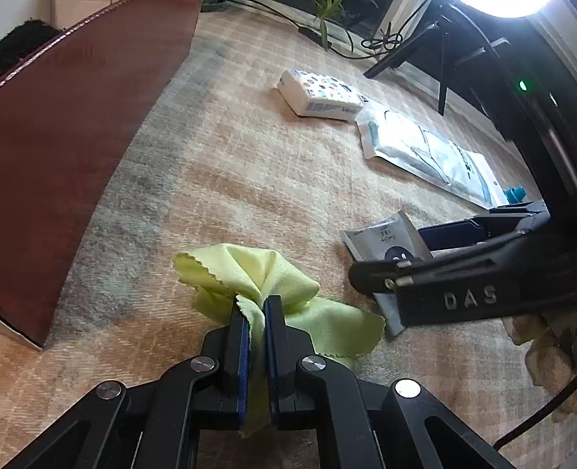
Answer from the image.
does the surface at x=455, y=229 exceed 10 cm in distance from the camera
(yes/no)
yes
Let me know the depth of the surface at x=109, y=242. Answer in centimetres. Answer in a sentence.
The z-distance from the camera to the surface at x=109, y=242 is 13.6 cm.
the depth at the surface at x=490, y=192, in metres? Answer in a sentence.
Seen from the camera, the surface at x=490, y=192 lies at a depth of 0.335 m.
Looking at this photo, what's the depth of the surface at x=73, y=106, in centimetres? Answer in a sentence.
The depth of the surface at x=73, y=106 is 8.3 cm.
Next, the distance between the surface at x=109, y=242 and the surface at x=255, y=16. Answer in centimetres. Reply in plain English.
Straight-line distance, the surface at x=109, y=242 to the surface at x=255, y=16: 51.1 cm.
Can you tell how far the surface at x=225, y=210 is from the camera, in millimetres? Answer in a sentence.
The surface at x=225, y=210 has a depth from the camera of 176 mm.
